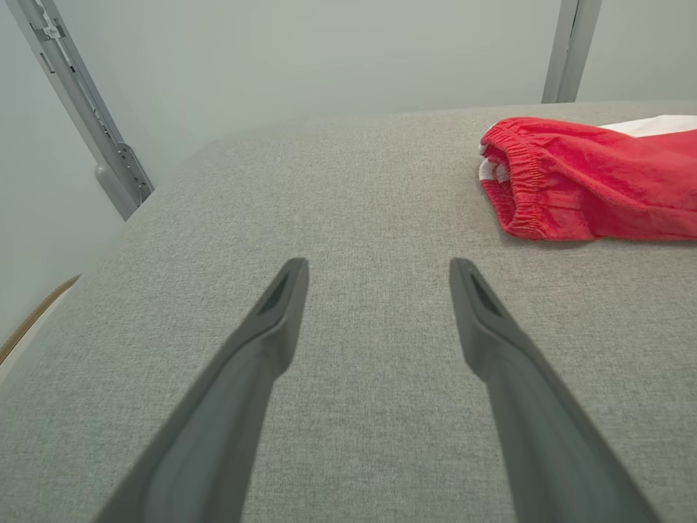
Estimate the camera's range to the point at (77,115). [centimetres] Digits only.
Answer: 68.7
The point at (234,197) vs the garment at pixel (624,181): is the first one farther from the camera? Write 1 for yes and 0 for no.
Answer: 1
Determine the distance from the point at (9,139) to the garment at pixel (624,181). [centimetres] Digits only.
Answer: 79.4
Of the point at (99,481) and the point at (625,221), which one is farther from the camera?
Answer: point at (625,221)
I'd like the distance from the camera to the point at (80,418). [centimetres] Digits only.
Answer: 21.3
